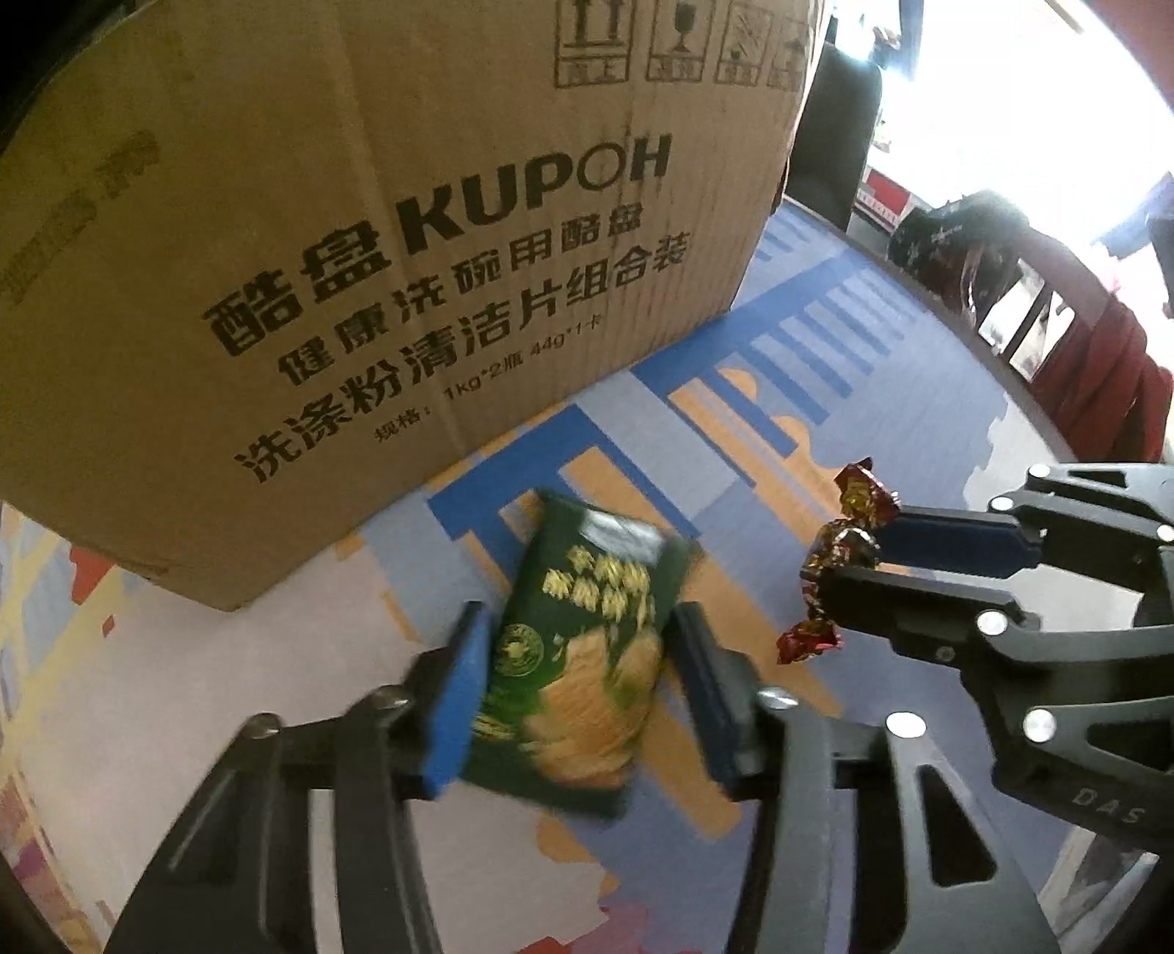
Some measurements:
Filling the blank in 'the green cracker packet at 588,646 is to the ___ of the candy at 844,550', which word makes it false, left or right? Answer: right
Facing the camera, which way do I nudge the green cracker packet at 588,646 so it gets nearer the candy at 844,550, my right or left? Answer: left
